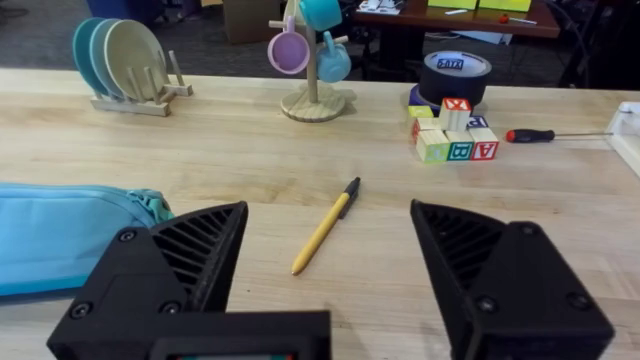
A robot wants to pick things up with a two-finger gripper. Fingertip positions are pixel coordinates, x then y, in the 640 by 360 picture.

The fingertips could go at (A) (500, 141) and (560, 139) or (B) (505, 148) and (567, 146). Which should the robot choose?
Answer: A

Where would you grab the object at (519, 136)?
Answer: [[500, 141], [559, 137]]

